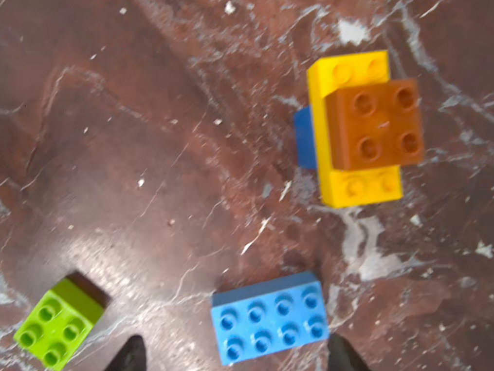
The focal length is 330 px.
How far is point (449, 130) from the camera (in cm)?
21.1
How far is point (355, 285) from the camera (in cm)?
20.9
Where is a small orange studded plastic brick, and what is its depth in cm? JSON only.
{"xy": [373, 114], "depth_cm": 12.9}
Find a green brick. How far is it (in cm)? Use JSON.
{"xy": [55, 329], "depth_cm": 18.2}
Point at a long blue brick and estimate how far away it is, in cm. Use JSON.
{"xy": [269, 317], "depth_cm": 18.7}
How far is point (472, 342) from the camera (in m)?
0.214
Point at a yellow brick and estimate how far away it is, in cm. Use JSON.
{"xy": [347, 187], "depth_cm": 14.8}
